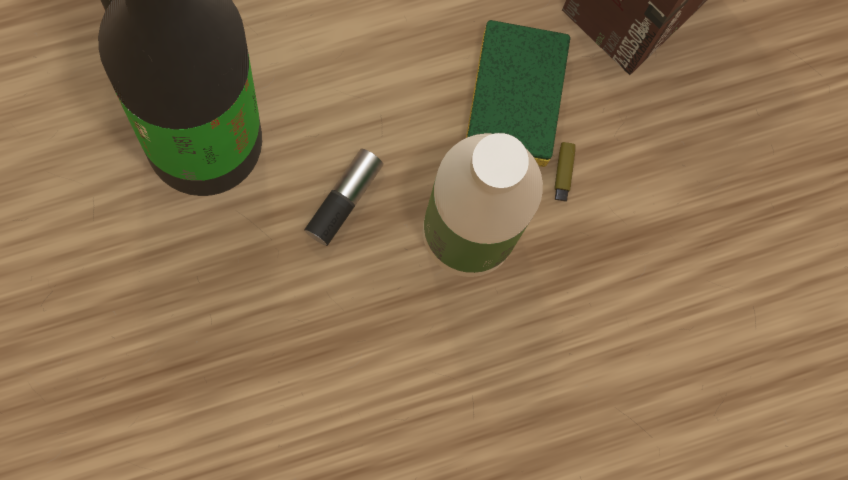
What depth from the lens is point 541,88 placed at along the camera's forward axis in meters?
0.907

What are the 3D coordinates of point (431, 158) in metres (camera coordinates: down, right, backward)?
(-0.053, 0.005, -0.918)

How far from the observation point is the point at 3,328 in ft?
2.877

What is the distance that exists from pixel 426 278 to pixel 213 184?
0.148 m

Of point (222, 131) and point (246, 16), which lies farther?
point (246, 16)

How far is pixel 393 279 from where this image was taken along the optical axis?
2.951 ft

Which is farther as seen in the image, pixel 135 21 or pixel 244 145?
pixel 244 145

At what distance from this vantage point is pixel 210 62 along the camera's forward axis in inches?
27.85

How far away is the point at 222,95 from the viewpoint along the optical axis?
73.4cm

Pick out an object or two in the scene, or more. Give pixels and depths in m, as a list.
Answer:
- battery [344,197]: 0.890 m
- plug [564,171]: 0.914 m

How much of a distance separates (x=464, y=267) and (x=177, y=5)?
0.951ft

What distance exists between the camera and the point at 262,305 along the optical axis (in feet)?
2.922

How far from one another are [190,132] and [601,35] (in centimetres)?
30.3

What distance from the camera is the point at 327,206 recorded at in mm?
889

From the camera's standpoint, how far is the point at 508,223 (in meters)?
0.779

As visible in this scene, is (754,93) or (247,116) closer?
(247,116)

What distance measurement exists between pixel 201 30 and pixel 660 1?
28.6 cm

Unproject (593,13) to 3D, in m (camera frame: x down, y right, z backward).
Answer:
(-0.147, 0.110, -0.910)
